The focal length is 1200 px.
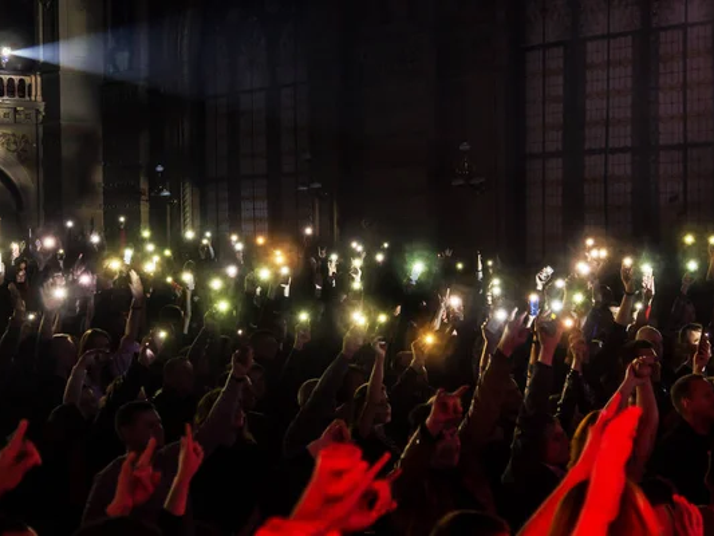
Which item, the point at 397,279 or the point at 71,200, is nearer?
the point at 397,279

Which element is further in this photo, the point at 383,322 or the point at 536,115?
the point at 536,115

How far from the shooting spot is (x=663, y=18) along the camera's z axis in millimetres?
22643

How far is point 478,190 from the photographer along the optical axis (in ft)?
83.0

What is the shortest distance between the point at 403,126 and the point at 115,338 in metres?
15.5

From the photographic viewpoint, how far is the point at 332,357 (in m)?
10.2

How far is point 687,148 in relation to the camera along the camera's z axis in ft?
73.9

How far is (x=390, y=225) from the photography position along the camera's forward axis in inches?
1070

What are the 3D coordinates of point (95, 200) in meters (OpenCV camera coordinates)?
(-7.75, -2.01, 35.65)

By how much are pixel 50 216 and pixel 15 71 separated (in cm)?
430

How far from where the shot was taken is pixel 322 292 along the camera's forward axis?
15646 millimetres

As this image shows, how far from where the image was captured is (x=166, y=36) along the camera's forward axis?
33.4 m

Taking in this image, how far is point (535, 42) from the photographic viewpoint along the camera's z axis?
24728 mm

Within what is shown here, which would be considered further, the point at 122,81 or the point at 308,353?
the point at 122,81

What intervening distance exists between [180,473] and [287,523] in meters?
1.45

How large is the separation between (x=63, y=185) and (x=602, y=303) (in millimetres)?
25392

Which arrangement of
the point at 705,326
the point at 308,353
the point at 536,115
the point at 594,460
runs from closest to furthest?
the point at 594,460 → the point at 308,353 → the point at 705,326 → the point at 536,115

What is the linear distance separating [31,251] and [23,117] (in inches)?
454

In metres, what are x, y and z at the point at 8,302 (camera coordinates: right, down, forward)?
(-4.19, 0.41, 14.48)

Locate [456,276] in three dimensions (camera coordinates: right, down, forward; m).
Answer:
(1.45, 0.13, 17.47)

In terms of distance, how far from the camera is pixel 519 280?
20409mm

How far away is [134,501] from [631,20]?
67.2 feet

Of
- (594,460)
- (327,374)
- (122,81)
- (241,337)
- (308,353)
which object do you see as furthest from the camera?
(122,81)
